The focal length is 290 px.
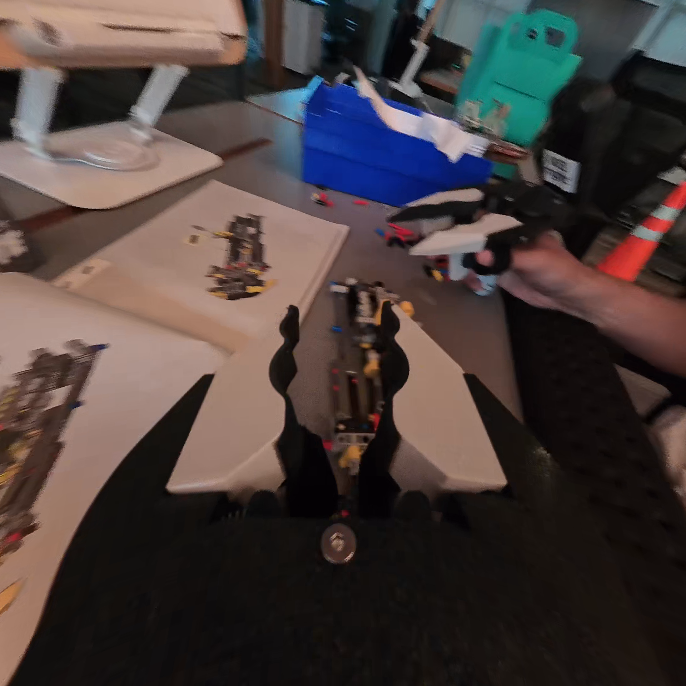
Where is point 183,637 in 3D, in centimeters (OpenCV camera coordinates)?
(-2.2, 4.1, 4.0)

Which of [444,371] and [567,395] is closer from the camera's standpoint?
[444,371]

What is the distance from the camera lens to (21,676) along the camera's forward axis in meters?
0.040

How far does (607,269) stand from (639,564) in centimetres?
227.0

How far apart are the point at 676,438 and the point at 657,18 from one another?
7.369m

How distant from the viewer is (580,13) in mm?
4191

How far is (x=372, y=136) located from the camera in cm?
40.1

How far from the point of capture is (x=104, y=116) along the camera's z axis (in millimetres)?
1853

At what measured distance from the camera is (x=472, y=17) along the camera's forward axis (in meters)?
4.740

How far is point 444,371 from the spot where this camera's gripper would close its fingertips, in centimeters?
7.0

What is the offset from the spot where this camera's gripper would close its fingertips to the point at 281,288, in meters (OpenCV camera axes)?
(-0.062, -0.040, 0.137)

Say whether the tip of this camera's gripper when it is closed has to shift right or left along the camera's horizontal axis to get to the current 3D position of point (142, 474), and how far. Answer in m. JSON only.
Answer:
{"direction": "left", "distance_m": 0.045}

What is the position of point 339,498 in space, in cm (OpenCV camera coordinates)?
(-0.2, 9.7, 18.0)

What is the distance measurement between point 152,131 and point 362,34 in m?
6.457

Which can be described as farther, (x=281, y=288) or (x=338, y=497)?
(x=281, y=288)

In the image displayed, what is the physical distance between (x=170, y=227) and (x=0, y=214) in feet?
0.408

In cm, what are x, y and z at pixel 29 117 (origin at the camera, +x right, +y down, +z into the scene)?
(-31.4, -22.6, 28.8)

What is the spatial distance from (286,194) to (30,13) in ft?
0.848

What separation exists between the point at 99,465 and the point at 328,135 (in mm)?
451

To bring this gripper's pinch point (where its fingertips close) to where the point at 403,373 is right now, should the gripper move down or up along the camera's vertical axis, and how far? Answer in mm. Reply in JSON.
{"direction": "down", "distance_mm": 25}

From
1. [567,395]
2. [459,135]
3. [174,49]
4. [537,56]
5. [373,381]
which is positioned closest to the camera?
[373,381]

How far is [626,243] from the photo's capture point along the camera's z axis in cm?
169.9

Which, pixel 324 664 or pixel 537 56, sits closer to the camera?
pixel 324 664

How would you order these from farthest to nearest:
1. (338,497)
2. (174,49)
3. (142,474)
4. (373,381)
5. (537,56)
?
(537,56) → (174,49) → (373,381) → (338,497) → (142,474)

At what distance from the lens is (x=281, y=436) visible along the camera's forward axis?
7.3 centimetres

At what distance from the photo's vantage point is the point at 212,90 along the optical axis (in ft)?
8.783

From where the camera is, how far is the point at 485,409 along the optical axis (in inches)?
3.20
